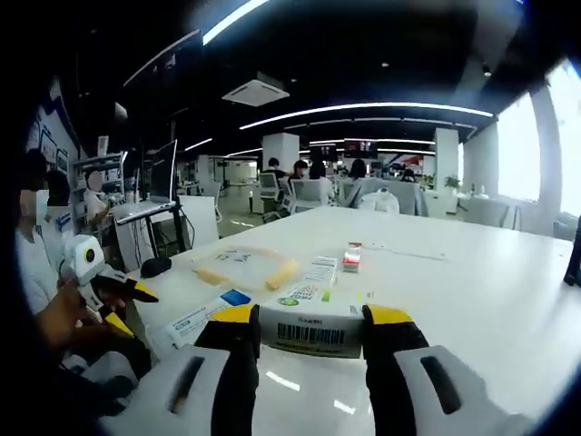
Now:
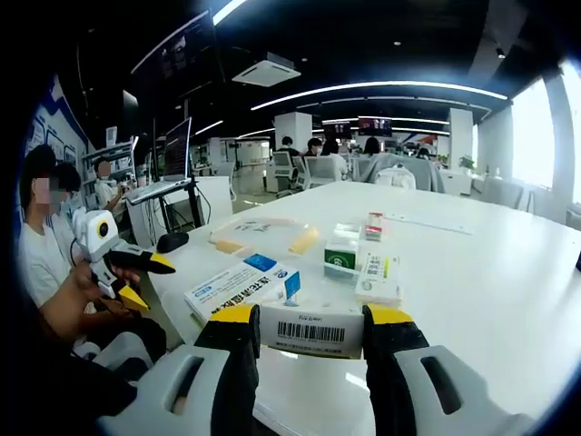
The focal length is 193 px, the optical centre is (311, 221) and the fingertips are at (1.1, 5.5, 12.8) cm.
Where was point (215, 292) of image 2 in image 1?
[193, 326]
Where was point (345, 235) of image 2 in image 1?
[322, 267]
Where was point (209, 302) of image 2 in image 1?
[187, 335]
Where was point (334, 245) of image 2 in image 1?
[311, 278]
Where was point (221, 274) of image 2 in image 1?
[199, 309]
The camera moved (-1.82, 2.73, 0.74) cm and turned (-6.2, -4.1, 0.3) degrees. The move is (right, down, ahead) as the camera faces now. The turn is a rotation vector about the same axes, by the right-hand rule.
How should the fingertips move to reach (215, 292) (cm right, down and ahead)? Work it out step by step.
Same point in image 1: (193, 326)
Lens distortion: too large to triangulate
Depth by eye ≈ 18.4 cm
Right of the camera ≈ -10.6 cm
Down from the camera ≈ 7.8 cm
From the fingertips = (right, down, depth) - fingertips = (-10.6, 7.8, 18.4) - (1.1, 5.5, 12.8) = (-11.7, 2.3, 5.6) cm
Is that point where the fingertips would close? no
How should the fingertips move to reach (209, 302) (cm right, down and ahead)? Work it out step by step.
Same point in image 1: (187, 335)
Lens distortion: too large to triangulate
Depth by eye ≈ 16.8 cm
Right of the camera ≈ -10.7 cm
Down from the camera ≈ 8.4 cm
From the fingertips = (right, down, depth) - fingertips = (-10.7, 8.4, 16.8) - (1.1, 5.5, 12.8) = (-11.8, 2.9, 4.0) cm
Is that point where the fingertips would close? no
